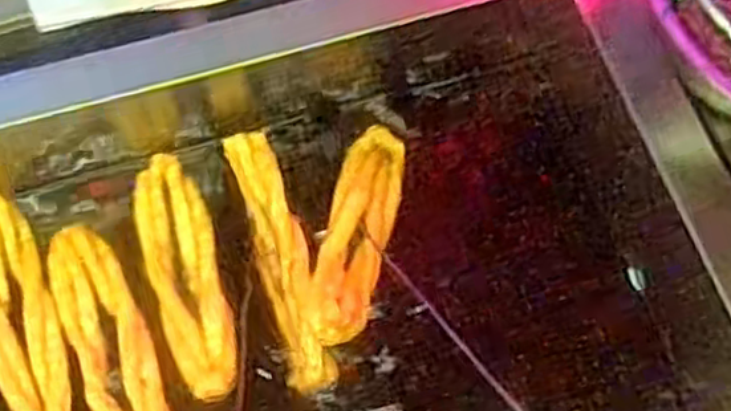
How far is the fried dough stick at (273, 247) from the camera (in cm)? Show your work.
Endpoints: (248, 132), (316, 394)
Actual size ≈ 24.8 cm
Size in the image = √((316 - 248)² + (394 - 132)²) = 271 px
Focal length ≈ 920 px
Depth = focal length · actual size / size in the image = 920 · 24.8 / 271 = 84.2 cm
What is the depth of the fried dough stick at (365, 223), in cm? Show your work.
Endpoints: (385, 126), (325, 346)
Actual size ≈ 21.0 cm
Size in the image = √((385 - 325)² + (346 - 126)²) = 228 px
Depth = focal length · actual size / size in the image = 920 · 21.0 / 228 = 84.7 cm
